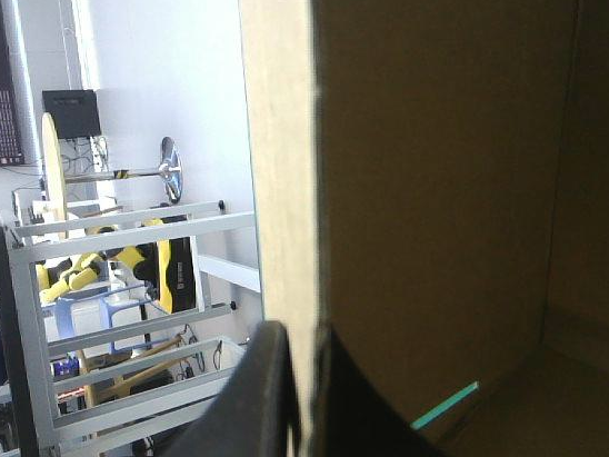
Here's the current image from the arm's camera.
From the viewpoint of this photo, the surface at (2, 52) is 17.2 feet away.
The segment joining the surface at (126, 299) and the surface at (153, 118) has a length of 5.0 feet.
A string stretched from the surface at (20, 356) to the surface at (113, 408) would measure 1.7 feet.
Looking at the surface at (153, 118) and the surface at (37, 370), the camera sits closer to the surface at (37, 370).
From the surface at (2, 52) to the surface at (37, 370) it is 14.7 feet.
